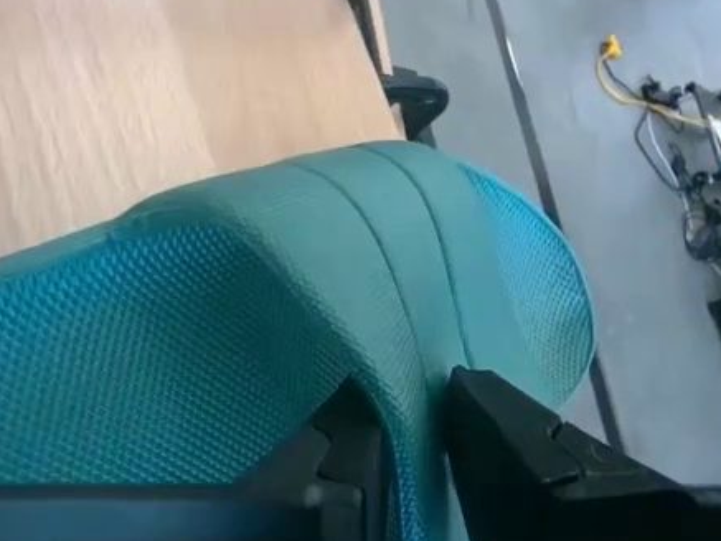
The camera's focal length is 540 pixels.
Q1. What's the range from the camera to the surface at (604, 121)? Report lengths in m.
A1. Roughly 2.40 m

Q2. Depth of the surface at (702, 42) from the viewer? Report lengths in m.
A2. Roughly 3.27 m

Q3. Which is farther out, the surface at (424, 93) or the surface at (588, 157)?
A3. The surface at (588, 157)

Q4. How far back from the lens is the surface at (695, 315)? Report lengths in m.
A4. Roughly 2.26 m

Q5. Could you work out the distance between the surface at (588, 157) and the surface at (702, 42)? Report lengths in m.
A5. Roughly 1.82 m

Q6. Guess how far the surface at (363, 251) is from the lens. Report lengths in m.
A6. Roughly 0.09 m

Q7. At what distance from the camera does the surface at (492, 157) appear? Report lengths in m.
A7. Roughly 1.92 m

